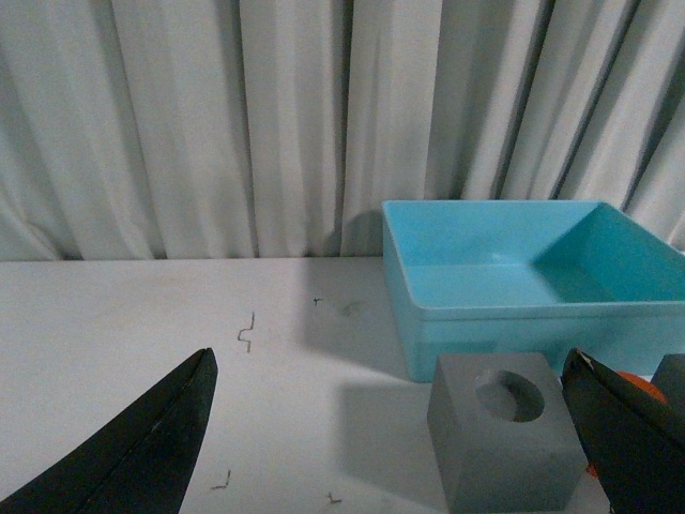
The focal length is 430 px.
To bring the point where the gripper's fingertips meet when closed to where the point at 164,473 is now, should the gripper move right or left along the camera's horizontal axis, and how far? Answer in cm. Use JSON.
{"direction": "left", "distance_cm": 4.1}

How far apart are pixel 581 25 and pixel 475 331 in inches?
14.39

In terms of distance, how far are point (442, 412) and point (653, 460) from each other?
0.274m

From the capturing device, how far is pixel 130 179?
55.6cm

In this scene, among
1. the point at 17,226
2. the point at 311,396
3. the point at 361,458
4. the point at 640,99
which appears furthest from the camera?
the point at 17,226

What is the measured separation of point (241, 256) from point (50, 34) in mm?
339

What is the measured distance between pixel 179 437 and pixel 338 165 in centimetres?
50.6

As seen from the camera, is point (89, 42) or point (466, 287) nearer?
point (89, 42)

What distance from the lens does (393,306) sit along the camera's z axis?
0.512m

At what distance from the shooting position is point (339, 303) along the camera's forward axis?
1.791 ft

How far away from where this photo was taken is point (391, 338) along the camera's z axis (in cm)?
48.9

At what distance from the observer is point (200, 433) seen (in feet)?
0.300

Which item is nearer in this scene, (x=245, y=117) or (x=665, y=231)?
(x=245, y=117)

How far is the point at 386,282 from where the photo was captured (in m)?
0.566

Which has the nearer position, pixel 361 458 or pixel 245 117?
pixel 361 458

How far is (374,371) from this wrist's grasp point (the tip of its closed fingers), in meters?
0.358

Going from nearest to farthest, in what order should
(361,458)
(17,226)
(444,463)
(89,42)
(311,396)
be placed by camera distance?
(444,463) < (361,458) < (311,396) < (89,42) < (17,226)

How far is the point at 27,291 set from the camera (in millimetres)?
561

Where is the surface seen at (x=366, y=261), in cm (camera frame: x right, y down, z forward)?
(3.6, -0.2, 63.5)

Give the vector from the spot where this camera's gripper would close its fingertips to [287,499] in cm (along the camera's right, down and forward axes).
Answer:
(-5.2, 16.2, 22.8)

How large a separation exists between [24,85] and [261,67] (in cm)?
26.4

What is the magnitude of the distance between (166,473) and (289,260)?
562 millimetres

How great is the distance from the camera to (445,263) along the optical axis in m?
0.623

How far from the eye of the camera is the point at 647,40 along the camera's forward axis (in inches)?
18.94

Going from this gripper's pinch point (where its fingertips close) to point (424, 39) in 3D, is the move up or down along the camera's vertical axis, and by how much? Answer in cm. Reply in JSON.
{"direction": "up", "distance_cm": 26.9}

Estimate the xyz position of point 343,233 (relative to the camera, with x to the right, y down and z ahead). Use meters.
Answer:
(0.001, -0.042, 0.620)

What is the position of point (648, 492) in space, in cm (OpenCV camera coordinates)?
(5.5, 4.1, 7.6)
